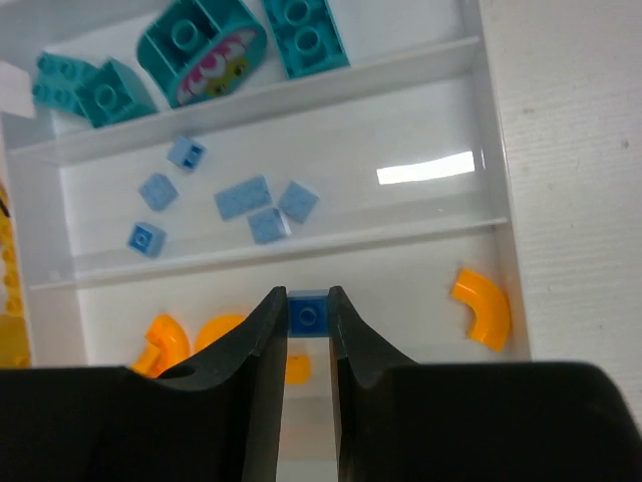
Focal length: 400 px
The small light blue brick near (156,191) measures 2 centimeters across.
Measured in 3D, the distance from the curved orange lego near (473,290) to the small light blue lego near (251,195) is 13 centimeters.
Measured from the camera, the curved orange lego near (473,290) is 20 centimeters away.
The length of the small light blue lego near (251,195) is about 3 centimeters.
